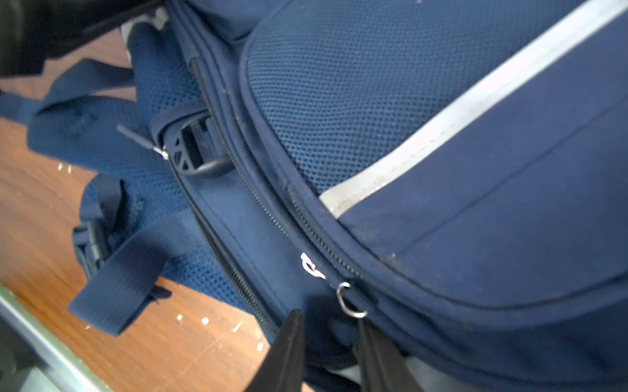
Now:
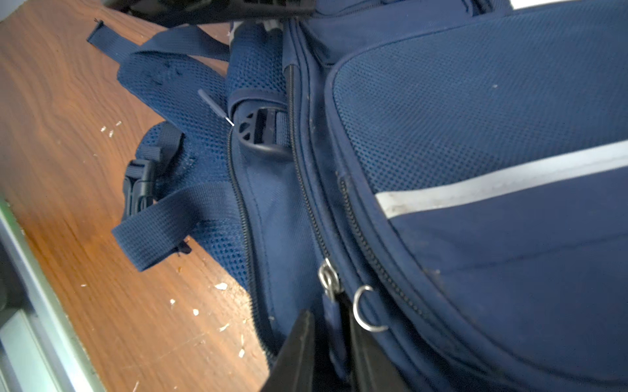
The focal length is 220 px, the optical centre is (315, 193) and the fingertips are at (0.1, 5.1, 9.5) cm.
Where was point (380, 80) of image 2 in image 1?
[293, 40]
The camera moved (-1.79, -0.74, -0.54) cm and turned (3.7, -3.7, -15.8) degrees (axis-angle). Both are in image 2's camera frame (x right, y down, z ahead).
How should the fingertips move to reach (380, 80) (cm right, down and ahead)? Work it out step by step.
In image 1: (293, 40)
Lens distortion: small, but non-square pixels can throw off triangulation
Estimated depth ≈ 10.7 cm
Right of the camera ≈ 3.2 cm
Down from the camera ≈ -5.2 cm
From the fingertips = (right, down, depth) - fingertips = (3.2, -5.2, 10.7) - (0.1, 5.1, 9.5) = (3.1, -10.3, 1.2) cm
Between the fingers? no
